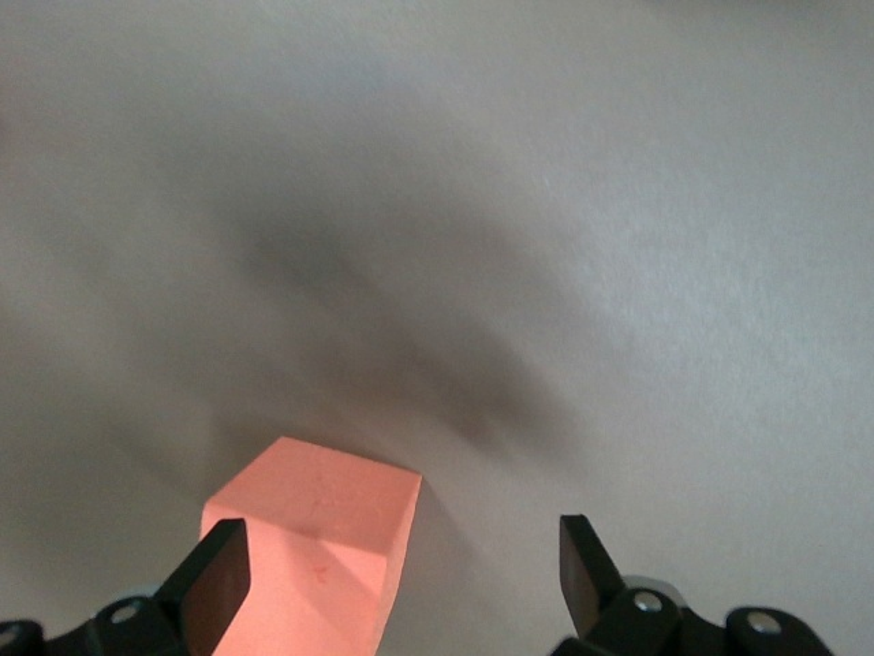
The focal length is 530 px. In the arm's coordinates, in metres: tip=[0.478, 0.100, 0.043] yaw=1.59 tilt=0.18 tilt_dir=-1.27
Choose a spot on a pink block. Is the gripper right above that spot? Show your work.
Pink block: at (325, 513)
Spot straight below the gripper: (433, 458)
Error right in the picture ≈ -0.029 m
Error up in the picture ≈ -0.003 m
Picture right, in the arm's axes = (cos(yaw), sin(yaw)) = (cos(1.59), sin(1.59)) = (-0.019, 1.000)
Picture up, in the arm's axes = (-sin(yaw), cos(yaw)) = (-1.000, -0.019)
Move = error right * picture right + error up * picture up = -0.029 * (-0.019, 1.000) + (-0.003) * (-1.000, -0.019) = (0.004, -0.029) m
New position = tip + move = (0.478, 0.100) + (0.004, -0.029) = (0.482, 0.071) m
Distance to move = sqrt(0.004^2 + (-0.029)^2) = 0.029 m
Lined up (within 0.02 m)? 0.029 >= 0.02, so no
